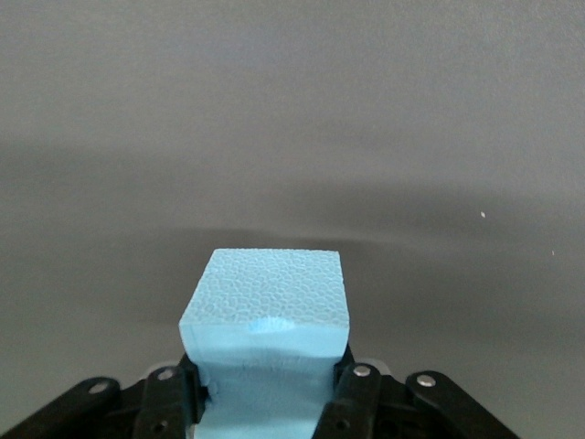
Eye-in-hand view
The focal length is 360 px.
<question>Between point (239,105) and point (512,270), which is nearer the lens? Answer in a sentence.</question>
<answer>Between point (512,270) and point (239,105), the one that comes first in depth is point (239,105).</answer>
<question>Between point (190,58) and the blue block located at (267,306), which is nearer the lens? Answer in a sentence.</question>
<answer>Between the blue block located at (267,306) and point (190,58), the one that comes first in depth is the blue block located at (267,306).</answer>
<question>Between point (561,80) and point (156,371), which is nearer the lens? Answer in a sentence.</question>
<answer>Between point (156,371) and point (561,80), the one that comes first in depth is point (156,371).</answer>
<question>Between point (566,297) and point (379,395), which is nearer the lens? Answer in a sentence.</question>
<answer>Between point (379,395) and point (566,297), the one that comes first in depth is point (379,395).</answer>
